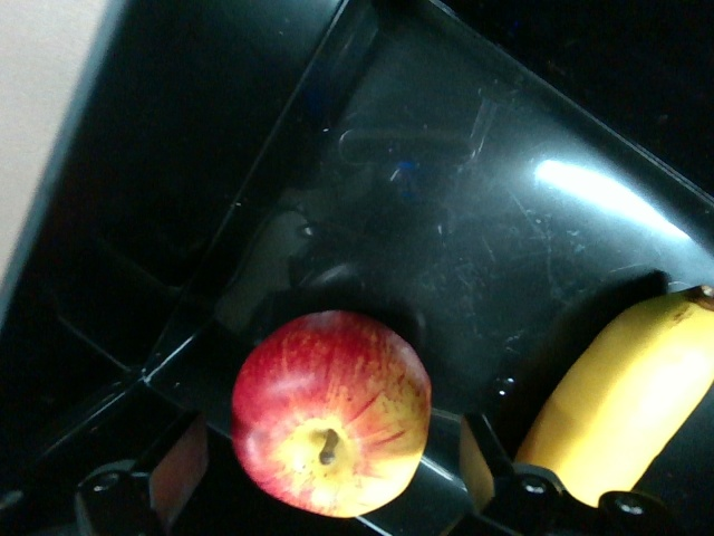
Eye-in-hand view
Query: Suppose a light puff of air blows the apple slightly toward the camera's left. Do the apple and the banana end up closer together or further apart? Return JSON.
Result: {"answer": "further apart"}
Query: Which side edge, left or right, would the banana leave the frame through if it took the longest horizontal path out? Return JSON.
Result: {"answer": "left"}
